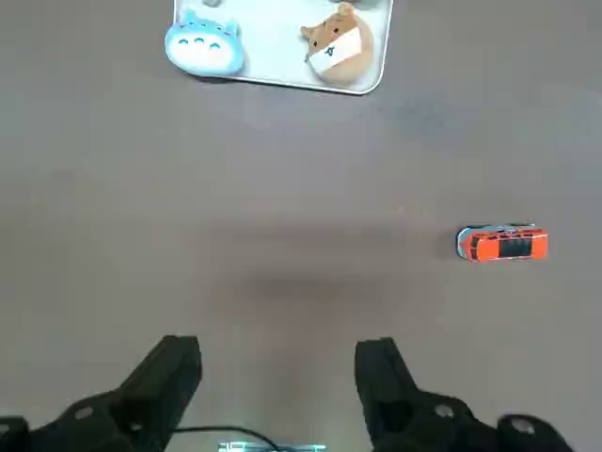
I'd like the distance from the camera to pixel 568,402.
about 0.659 meters
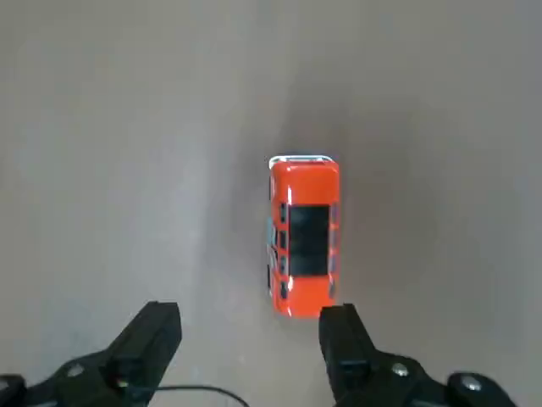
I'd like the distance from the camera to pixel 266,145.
about 0.270 meters
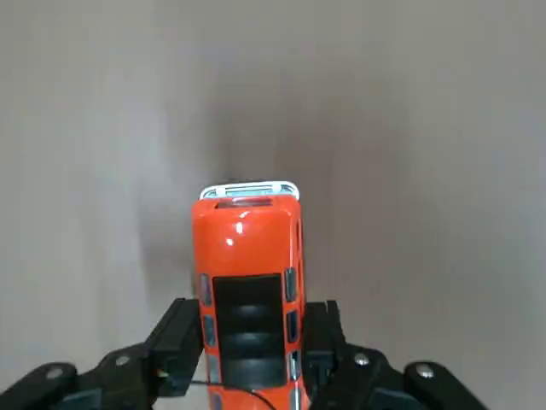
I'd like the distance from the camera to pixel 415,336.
about 0.205 meters
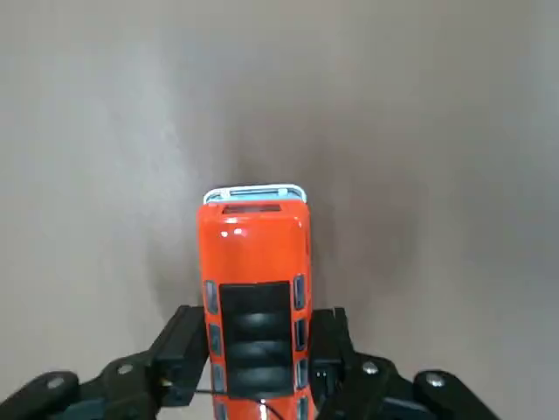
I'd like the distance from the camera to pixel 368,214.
about 0.179 meters
